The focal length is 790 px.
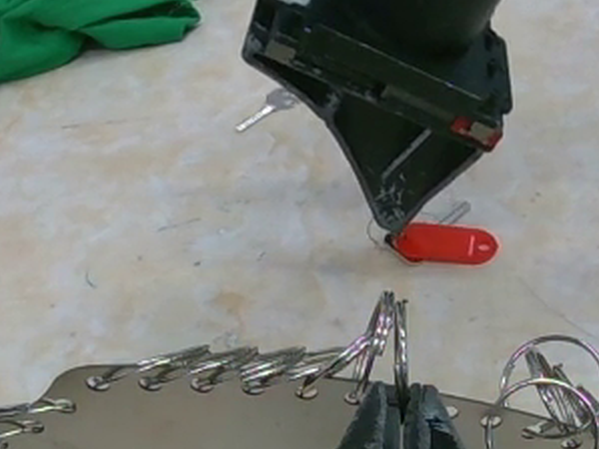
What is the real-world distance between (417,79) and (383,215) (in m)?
0.094

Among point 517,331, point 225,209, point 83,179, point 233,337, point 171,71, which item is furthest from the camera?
point 171,71

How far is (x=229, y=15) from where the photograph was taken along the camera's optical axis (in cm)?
65.4

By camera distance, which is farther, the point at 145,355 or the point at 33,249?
the point at 33,249

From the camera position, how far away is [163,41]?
633mm

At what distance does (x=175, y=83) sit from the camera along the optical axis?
1.897 ft

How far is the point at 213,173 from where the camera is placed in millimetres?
476

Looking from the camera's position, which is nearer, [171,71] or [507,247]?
[507,247]

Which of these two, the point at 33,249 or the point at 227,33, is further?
the point at 227,33

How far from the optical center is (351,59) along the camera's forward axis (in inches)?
10.94

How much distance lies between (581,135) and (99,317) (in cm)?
27.1

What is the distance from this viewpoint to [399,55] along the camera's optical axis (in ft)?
0.915

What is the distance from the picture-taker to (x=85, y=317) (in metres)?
0.399

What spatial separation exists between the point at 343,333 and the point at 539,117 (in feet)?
0.617

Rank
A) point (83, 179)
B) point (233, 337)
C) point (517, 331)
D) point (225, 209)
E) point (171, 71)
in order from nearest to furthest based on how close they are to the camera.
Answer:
point (517, 331) → point (233, 337) → point (225, 209) → point (83, 179) → point (171, 71)

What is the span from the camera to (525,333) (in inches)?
12.67

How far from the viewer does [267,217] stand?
42.9cm

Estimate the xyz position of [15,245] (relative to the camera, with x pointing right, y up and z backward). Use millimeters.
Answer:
(-159, -13, -464)

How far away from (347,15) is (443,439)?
0.196 m

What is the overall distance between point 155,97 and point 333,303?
10.38 inches

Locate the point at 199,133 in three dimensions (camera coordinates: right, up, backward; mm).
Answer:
(-62, 56, -516)

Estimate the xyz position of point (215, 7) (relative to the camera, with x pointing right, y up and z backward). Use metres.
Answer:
(-0.066, 0.175, -0.672)

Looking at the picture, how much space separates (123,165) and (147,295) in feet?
0.427
